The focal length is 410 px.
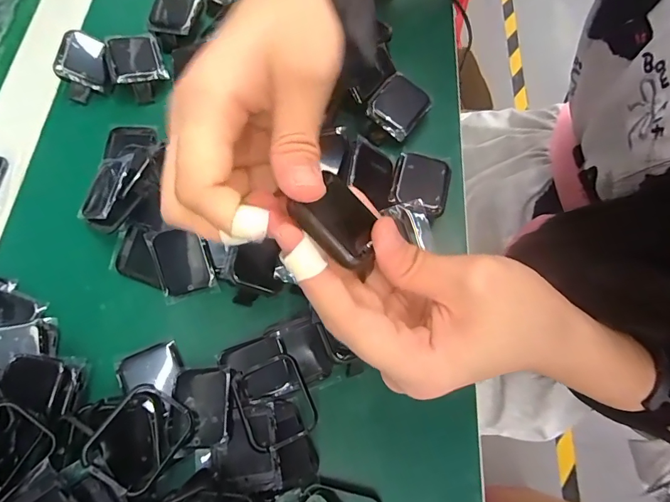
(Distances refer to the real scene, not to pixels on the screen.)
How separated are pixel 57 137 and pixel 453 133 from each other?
0.925 feet

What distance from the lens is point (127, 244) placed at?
24.9 cm

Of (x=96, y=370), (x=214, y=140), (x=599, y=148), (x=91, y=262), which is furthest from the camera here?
(x=599, y=148)

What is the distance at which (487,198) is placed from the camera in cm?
41.0

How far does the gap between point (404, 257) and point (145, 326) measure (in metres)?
0.16

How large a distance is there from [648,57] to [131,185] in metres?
0.30

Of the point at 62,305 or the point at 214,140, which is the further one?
the point at 62,305

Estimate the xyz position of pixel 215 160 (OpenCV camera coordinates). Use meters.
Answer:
(-0.044, -0.033, 0.150)

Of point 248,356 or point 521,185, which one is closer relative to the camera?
point 248,356

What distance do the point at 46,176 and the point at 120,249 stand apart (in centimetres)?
8.4

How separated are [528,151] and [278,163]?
1.108ft

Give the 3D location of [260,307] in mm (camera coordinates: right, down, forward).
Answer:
(-45, 34, 242)

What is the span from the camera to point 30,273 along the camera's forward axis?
9.73 inches

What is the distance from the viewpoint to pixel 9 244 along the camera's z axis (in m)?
0.25

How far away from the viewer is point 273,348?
0.758ft

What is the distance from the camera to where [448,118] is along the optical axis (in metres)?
0.30

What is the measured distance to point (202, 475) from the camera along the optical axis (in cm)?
20.1

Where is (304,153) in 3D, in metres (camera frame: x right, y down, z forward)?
(-0.012, -0.039, 0.161)

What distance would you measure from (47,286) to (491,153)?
0.41 m

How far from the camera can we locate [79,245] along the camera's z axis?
0.26 meters

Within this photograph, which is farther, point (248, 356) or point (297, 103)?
point (248, 356)

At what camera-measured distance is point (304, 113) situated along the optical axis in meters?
0.16

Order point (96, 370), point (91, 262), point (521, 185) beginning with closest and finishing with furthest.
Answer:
point (96, 370)
point (91, 262)
point (521, 185)
